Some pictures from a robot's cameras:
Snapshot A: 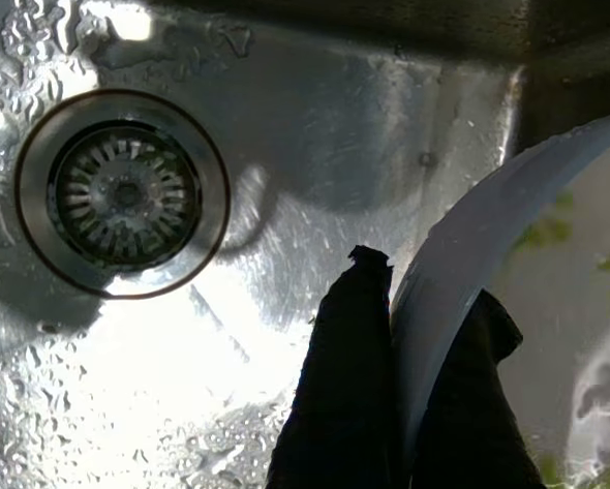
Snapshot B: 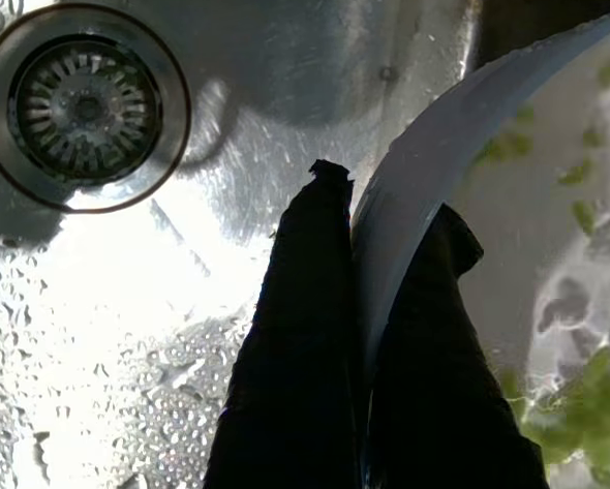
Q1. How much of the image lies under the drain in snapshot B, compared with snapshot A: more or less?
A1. More.

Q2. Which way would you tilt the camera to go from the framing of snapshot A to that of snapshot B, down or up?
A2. Down.

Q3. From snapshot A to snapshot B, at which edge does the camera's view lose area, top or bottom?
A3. Top.

